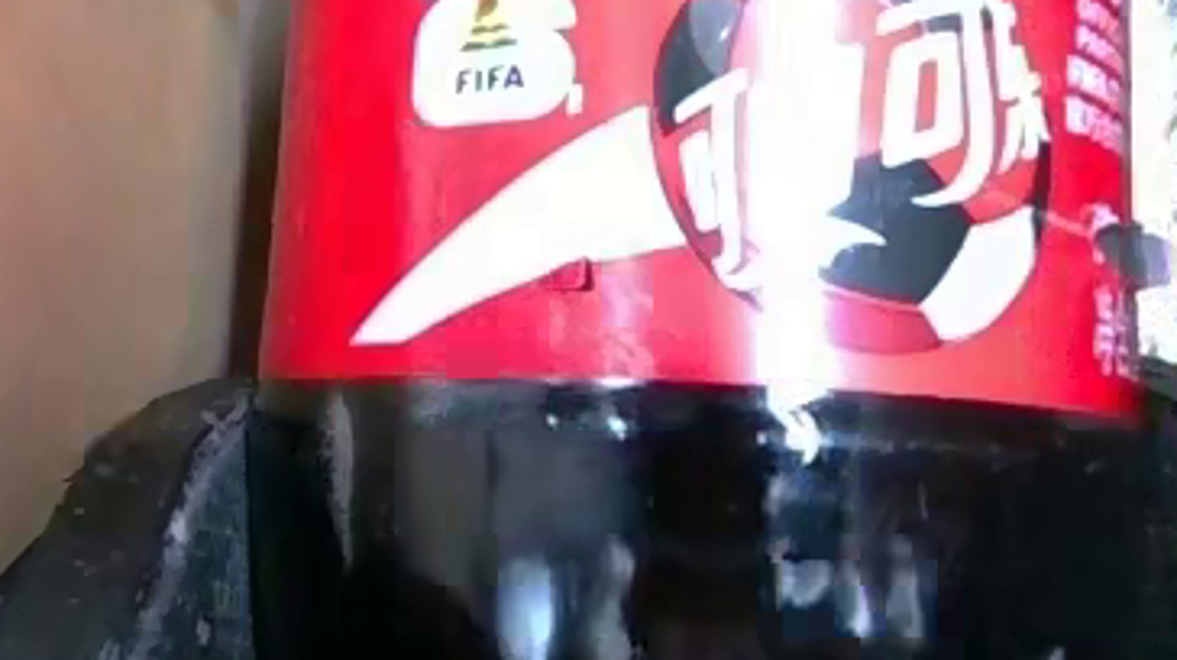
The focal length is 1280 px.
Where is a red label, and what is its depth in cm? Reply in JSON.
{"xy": [674, 88], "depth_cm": 6.8}
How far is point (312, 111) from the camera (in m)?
0.081
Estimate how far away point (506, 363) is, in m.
0.069
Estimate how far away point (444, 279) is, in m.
0.071
